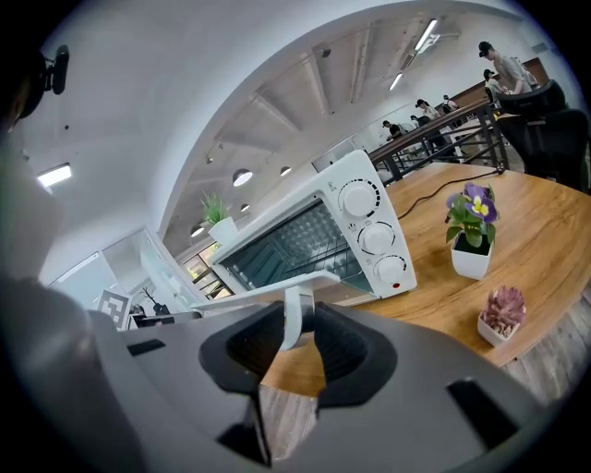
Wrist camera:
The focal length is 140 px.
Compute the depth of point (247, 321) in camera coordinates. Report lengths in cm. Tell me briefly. Seen from the camera, point (247, 321) lies at a depth of 7.1 cm.
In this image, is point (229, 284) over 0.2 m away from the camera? Yes.
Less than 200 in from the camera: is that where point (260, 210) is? No.
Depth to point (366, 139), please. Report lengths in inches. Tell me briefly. From the viewpoint of this photo, point (366, 139) is 173.9 in away.
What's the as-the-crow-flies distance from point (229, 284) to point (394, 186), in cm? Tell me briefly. Point (229, 284) and point (394, 186) are 98.2 cm apart.
